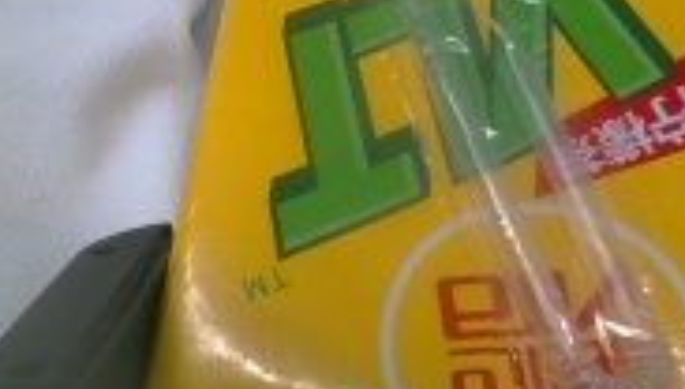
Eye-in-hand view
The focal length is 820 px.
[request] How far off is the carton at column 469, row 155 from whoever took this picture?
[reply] 8.3 centimetres or so.
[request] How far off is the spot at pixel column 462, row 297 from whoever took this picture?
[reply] 7.8 centimetres or so.
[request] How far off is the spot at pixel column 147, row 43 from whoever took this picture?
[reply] 15.6 centimetres or so.
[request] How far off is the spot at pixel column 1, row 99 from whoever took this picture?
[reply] 14.9 centimetres or so.
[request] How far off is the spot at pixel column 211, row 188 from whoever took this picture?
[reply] 8.5 centimetres or so.
